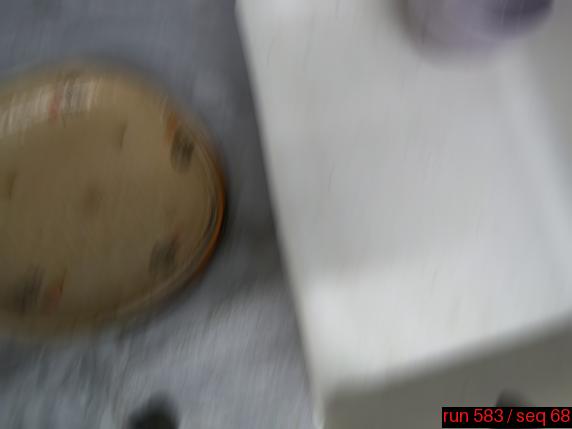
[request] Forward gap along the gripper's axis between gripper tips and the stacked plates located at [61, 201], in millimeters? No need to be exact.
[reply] Roughly 131 millimeters.
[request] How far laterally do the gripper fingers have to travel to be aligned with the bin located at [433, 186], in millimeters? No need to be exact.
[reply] Right by 82 millimeters.
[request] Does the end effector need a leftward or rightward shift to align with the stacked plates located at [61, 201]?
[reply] Left.
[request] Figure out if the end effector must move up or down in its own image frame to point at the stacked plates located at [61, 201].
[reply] Up.
